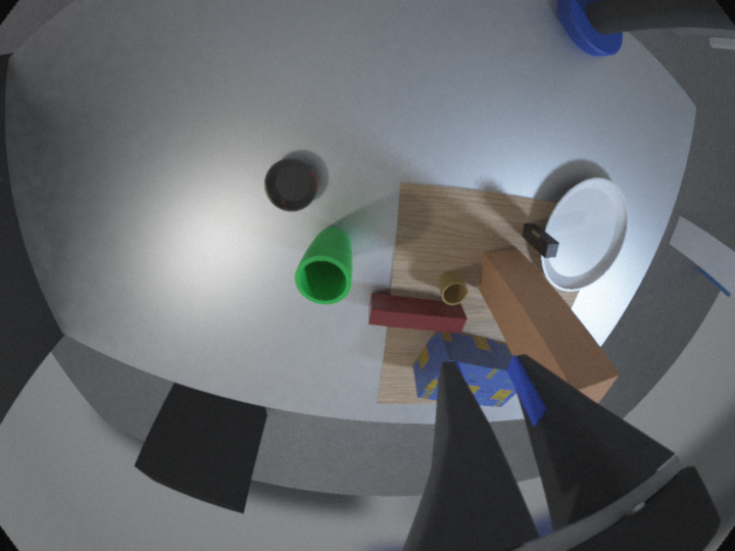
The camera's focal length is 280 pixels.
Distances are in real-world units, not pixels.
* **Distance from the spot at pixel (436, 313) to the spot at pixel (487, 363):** 10.1 centimetres
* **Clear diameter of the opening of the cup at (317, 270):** 4.1 centimetres
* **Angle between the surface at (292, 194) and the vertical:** 90 deg
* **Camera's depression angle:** 59 deg
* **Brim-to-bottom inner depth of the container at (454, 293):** 2.0 centimetres
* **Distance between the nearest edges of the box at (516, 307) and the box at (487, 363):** 6.9 centimetres
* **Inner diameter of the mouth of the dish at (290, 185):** 5.0 centimetres
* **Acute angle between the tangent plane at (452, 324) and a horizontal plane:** 0 deg
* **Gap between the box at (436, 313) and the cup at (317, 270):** 5.2 centimetres
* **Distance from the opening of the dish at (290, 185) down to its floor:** 0.9 centimetres
